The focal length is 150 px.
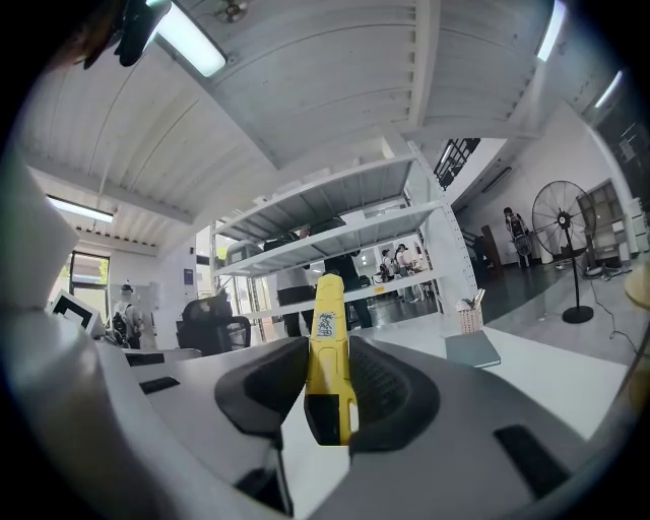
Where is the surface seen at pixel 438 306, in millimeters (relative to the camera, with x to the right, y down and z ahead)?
(1139, 442, 1370)

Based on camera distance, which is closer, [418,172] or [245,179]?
[418,172]

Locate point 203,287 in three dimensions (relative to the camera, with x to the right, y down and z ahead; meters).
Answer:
(-3.911, 0.767, 4.059)

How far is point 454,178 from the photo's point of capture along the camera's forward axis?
3615mm

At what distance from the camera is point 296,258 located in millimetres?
1541

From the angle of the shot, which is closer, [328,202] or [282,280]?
[328,202]

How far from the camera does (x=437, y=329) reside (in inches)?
40.33

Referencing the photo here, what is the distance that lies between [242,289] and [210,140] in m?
5.665

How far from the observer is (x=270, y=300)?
7014mm

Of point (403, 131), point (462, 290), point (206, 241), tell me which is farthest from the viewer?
point (206, 241)

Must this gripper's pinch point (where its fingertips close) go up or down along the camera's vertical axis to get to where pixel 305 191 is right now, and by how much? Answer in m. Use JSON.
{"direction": "up", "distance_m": 0.643}

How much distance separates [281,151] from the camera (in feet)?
6.015

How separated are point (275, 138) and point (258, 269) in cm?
168.2

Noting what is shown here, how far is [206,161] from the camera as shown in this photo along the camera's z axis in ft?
5.088

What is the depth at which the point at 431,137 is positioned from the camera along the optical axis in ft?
5.334

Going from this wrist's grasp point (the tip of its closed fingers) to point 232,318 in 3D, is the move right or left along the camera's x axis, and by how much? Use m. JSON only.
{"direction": "left", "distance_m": 0.555}

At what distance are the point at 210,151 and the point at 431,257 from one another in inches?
114.43

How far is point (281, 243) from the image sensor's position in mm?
1424

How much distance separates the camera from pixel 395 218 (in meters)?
1.006

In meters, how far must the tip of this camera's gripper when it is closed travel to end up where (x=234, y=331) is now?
0.907

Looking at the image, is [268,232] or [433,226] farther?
[268,232]

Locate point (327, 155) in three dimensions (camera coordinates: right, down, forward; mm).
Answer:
(-6, -1477, 1865)

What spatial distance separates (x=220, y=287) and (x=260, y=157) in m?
1.664

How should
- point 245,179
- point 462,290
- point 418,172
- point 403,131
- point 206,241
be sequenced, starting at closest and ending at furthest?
point 462,290 → point 418,172 → point 403,131 → point 245,179 → point 206,241

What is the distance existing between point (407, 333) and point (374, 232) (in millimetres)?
893

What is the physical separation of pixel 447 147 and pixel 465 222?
2704mm

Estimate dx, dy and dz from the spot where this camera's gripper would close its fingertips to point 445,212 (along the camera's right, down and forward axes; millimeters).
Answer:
(818, -405, 783)
